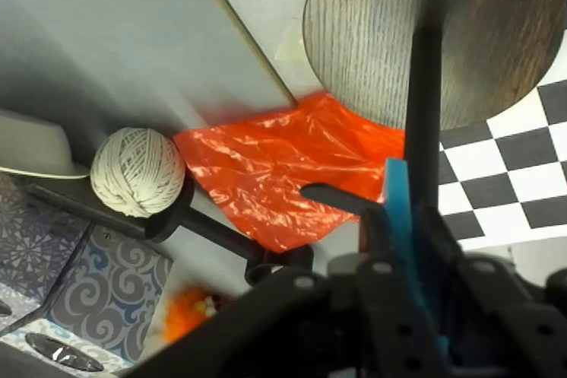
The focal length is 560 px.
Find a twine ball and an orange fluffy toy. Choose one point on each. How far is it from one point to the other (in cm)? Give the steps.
Twine ball: at (137, 170), depth ≈ 46.6 cm
Orange fluffy toy: at (195, 306), depth ≈ 69.4 cm
Offset across the image ≈ 16.8 cm
Depth offset = 69.4 - 46.6 = 22.8 cm
Straight-line distance = √(offset across the image² + depth offset²) = √(16.8² + 22.8²) = 28.3 cm
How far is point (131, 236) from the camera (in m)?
0.585
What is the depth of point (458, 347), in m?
0.130
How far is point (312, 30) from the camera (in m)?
0.383
